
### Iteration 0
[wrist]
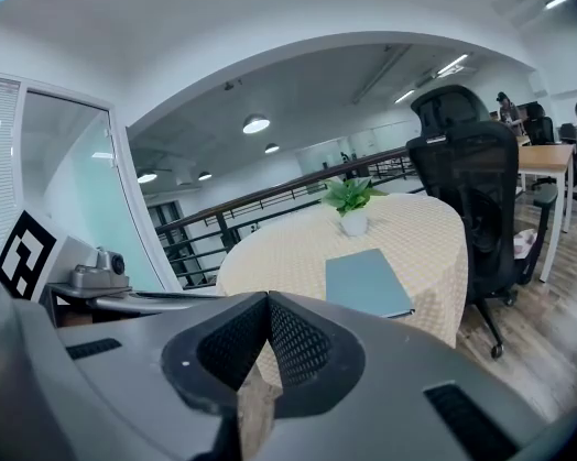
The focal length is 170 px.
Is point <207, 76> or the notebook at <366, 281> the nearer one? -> The notebook at <366, 281>

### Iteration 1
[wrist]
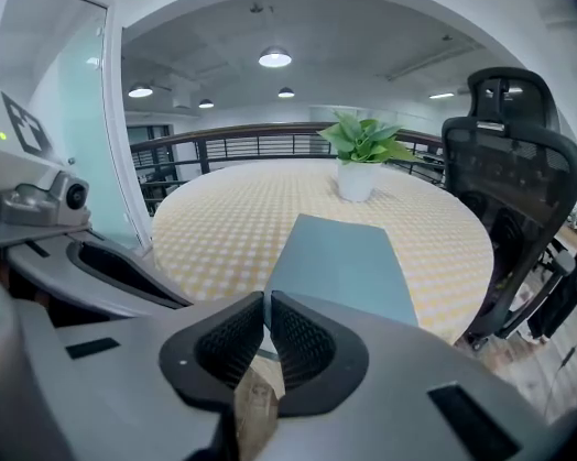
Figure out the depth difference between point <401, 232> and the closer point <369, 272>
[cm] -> 10.1cm
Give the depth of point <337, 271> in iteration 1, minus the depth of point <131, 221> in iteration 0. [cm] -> -96.0cm
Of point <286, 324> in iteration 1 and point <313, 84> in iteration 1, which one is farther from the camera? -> Point <313, 84> in iteration 1
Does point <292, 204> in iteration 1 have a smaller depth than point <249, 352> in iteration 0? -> No
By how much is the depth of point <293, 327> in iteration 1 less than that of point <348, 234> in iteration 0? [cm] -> 50.4cm
